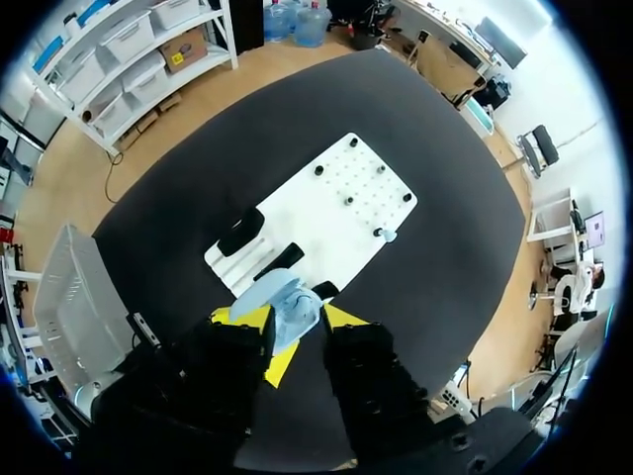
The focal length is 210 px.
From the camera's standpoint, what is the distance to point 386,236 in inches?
10.14

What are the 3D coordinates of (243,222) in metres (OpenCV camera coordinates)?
(-0.072, -0.011, 0.243)

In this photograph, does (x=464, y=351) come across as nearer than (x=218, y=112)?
Yes

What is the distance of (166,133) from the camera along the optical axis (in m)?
1.07

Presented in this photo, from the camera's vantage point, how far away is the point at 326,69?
0.35m

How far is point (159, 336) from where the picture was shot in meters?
0.23

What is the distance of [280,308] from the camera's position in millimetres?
109

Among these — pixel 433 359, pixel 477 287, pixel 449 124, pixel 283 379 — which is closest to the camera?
pixel 283 379

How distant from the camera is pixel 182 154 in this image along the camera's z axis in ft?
0.94

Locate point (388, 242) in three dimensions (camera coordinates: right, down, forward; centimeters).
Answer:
(12.4, 1.8, 29.2)

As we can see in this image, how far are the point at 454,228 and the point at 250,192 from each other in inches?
13.94

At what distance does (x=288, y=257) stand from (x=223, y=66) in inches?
69.80

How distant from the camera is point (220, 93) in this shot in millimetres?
1153

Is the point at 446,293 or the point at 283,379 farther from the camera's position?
the point at 446,293

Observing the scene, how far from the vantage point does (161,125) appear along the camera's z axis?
1078 millimetres

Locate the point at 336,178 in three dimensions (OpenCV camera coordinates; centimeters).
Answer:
(4.7, -7.6, 29.4)

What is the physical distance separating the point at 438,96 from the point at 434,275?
45.8 centimetres

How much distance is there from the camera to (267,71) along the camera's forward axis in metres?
1.22

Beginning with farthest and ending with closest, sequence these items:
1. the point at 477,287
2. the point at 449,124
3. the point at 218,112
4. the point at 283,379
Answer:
the point at 218,112
the point at 449,124
the point at 477,287
the point at 283,379

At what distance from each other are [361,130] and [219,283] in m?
0.33

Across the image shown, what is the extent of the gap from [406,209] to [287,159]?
199 millimetres

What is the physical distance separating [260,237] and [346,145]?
7.56 inches
